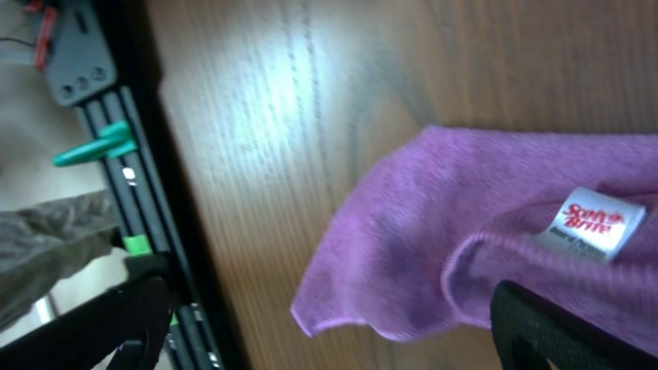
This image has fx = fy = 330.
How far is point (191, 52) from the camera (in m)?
0.23
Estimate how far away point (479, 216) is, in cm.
18.5
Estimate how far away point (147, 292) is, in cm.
8.7
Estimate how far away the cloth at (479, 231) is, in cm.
18.0
